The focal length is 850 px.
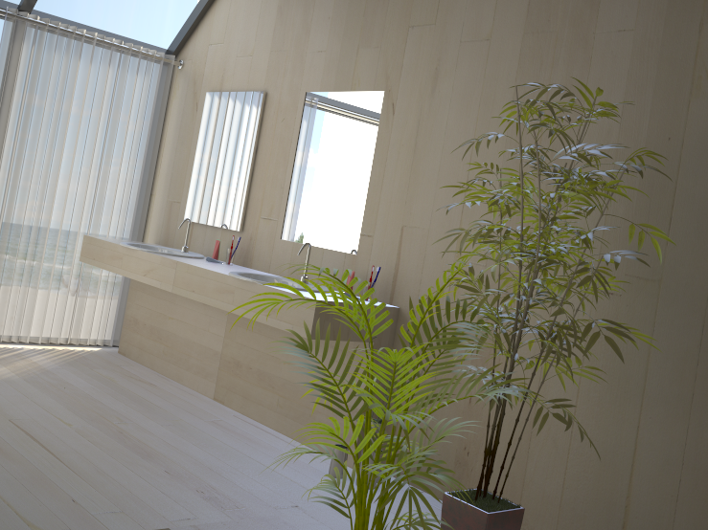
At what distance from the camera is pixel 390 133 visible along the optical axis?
169 inches

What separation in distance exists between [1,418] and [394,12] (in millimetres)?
2748

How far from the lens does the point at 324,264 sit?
15.0 feet

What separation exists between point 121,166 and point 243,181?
1.07 meters

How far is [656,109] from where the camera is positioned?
10.7ft

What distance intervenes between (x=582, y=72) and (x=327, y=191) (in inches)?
63.4

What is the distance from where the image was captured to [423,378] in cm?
242

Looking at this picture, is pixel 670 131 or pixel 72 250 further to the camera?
pixel 72 250

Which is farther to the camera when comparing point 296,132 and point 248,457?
point 296,132

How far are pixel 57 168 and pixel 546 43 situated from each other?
10.8 ft

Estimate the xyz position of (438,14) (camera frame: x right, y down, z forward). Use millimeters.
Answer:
(418, -1238, 4122)

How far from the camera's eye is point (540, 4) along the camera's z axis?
368cm

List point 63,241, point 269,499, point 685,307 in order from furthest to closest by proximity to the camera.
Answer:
point 63,241, point 269,499, point 685,307

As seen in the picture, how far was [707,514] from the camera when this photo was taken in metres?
3.01

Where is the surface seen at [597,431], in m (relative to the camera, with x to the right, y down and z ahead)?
(0.92, 0.63, 3.33)

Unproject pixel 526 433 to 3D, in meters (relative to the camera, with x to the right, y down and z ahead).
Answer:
(0.70, 0.68, 3.56)

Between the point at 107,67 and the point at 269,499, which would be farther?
the point at 107,67

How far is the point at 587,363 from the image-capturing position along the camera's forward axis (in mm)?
3380

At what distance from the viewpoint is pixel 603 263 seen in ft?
11.0

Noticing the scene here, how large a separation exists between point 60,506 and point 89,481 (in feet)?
0.96

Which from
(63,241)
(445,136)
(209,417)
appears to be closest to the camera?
(445,136)

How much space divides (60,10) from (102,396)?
12.1 meters

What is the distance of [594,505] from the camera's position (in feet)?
10.9
